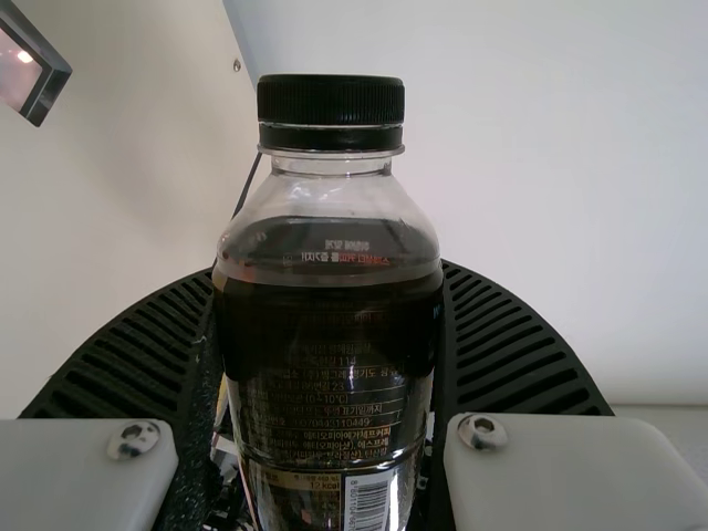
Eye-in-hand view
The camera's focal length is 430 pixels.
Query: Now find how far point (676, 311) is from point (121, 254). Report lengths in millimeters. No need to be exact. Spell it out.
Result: One thousand eighty-four millimetres.
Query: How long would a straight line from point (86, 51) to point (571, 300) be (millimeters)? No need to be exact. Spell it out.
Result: Nine hundred ninety millimetres.
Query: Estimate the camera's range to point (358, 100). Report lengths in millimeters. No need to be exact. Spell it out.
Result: Ninety-six millimetres.
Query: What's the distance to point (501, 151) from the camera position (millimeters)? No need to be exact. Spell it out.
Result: Six hundred twenty millimetres.
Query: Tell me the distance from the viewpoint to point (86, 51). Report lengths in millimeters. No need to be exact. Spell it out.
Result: Three hundred twenty-one millimetres.
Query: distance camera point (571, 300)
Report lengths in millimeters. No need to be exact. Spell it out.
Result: Nine hundred seventy-eight millimetres.
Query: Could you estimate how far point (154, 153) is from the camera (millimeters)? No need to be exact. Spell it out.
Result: Four hundred thirty millimetres.
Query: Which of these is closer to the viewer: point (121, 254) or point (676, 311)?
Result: Point (121, 254).
